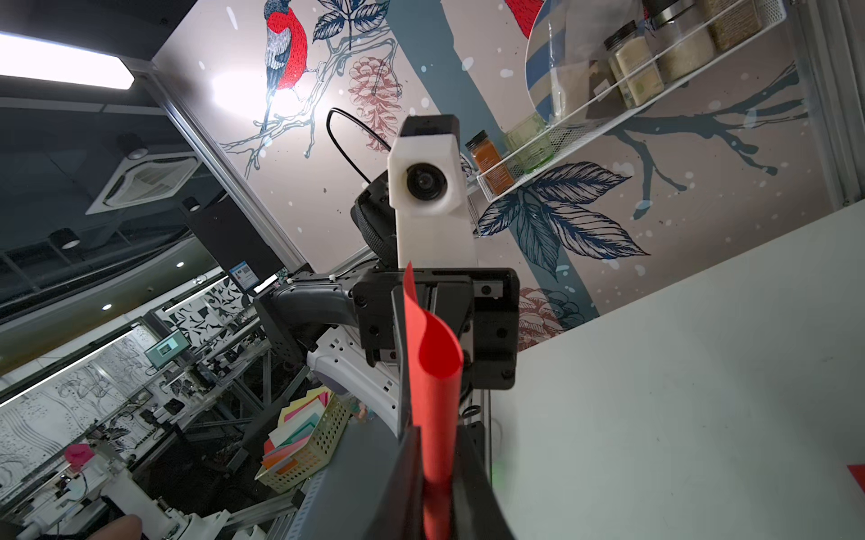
whats the distance to the red paper at (430, 340) from the gripper fingers
Give it in centimeters. Return JSON.

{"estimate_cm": 4.4}

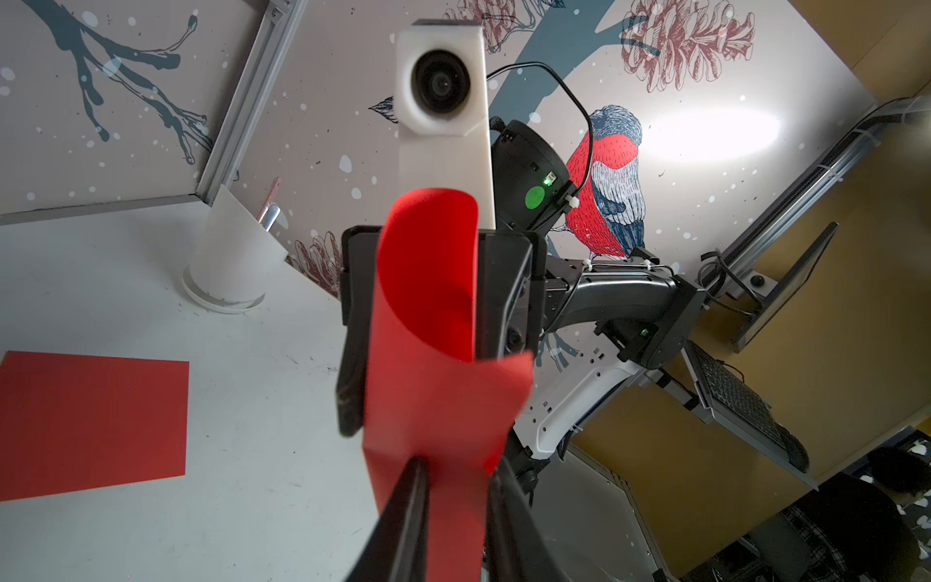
whats the distance to the red paper at (92, 415) from the gripper fingers
Give it in centimeters. Return JSON.

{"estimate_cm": 44.3}

